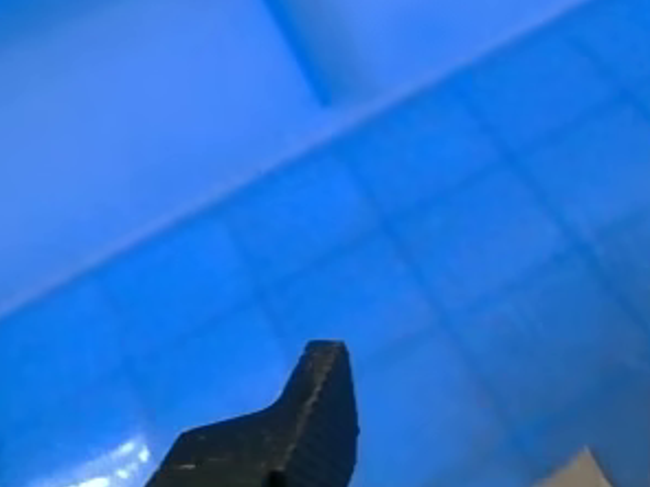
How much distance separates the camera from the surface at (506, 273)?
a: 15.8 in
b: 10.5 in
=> b
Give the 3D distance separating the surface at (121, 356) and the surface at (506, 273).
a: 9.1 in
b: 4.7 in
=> b
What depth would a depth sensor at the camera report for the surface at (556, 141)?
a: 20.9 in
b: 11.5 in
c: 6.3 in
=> b
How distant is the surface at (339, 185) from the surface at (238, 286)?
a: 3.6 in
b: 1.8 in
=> b
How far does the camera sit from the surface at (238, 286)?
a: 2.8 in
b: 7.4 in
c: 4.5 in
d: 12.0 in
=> d
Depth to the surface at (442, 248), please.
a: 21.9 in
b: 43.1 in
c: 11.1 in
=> c
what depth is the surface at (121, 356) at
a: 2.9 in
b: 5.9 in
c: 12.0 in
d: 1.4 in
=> c
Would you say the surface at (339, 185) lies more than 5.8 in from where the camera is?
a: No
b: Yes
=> b
